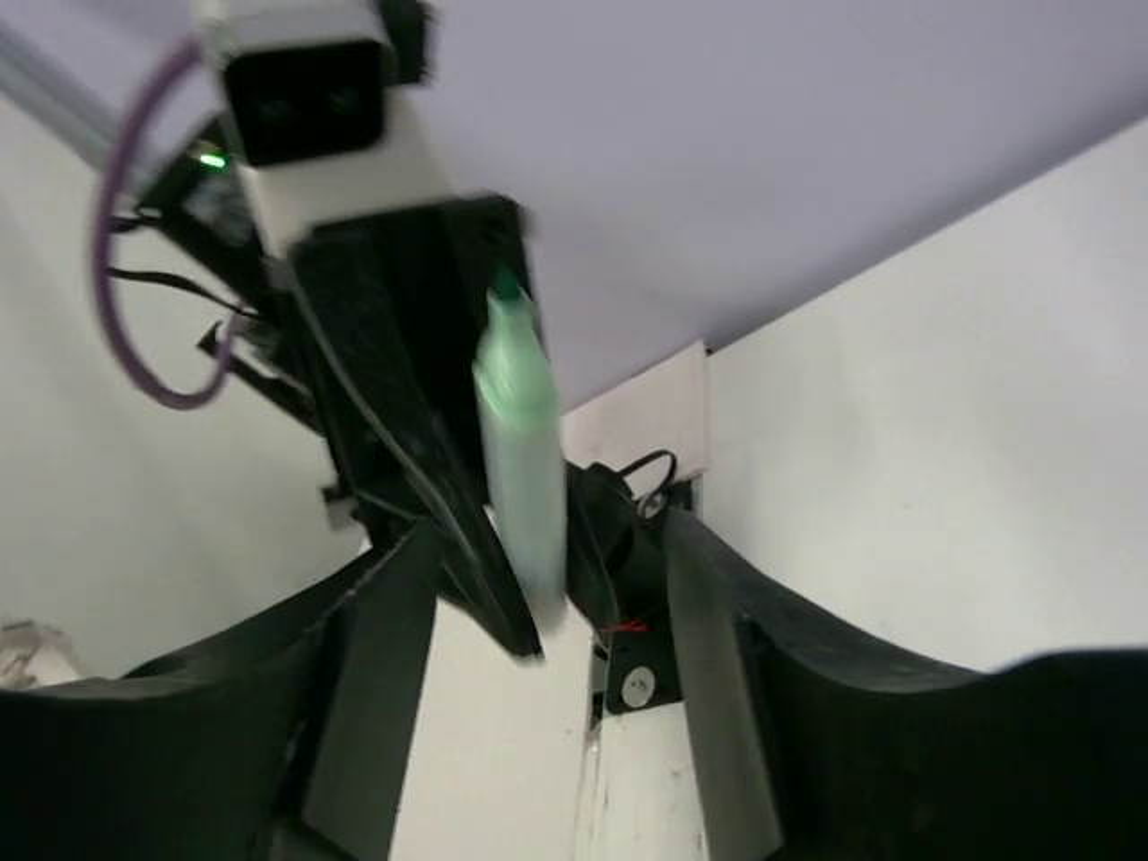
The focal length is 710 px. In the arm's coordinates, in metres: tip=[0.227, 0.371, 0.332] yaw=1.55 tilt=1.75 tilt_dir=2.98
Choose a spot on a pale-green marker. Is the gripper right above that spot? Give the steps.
Pale-green marker: at (521, 404)
Where the gripper would land: below the picture
Offset right in the picture ≈ 0.008 m
Offset up in the picture ≈ 0.014 m
Picture right, in the arm's axes = (cos(yaw), sin(yaw)) = (cos(1.55), sin(1.55)) = (0.021, 1.000)
Picture up, in the arm's axes = (-sin(yaw), cos(yaw)) = (-1.000, 0.021)
Move = offset right × picture right + offset up × picture up = 0.008 × (0.021, 1.000) + 0.014 × (-1.000, 0.021) = (-0.014, 0.008) m
Goal = tip + move = (0.227, 0.371) + (-0.014, 0.008) = (0.213, 0.379) m
Distance to move = √((-0.014)² + 0.008²) = 0.016 m
Lined up (within 0.02 m)? 0.016 < 0.02, so yes
